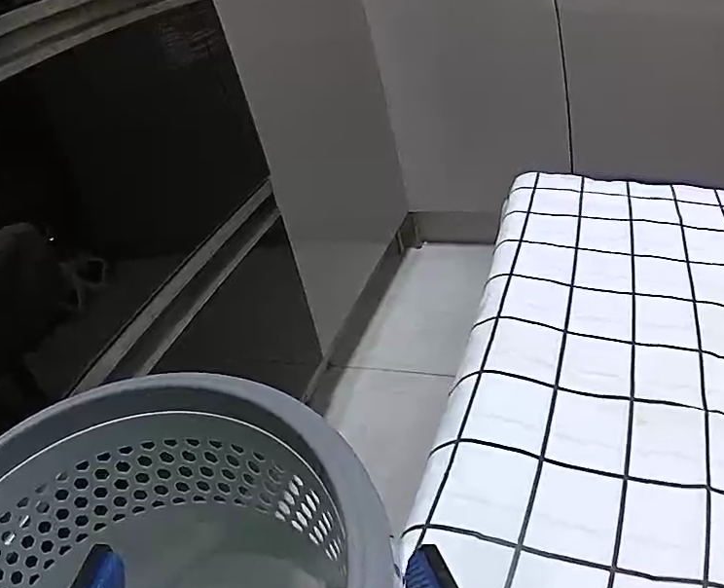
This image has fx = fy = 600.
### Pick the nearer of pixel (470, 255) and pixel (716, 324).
Pixel (716, 324)

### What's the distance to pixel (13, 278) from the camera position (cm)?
Approx. 38.0 centimeters

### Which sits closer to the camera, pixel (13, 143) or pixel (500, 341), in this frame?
Pixel (500, 341)

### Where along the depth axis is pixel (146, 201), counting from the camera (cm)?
Approx. 51.8 centimeters

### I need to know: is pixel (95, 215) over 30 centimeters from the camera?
Yes

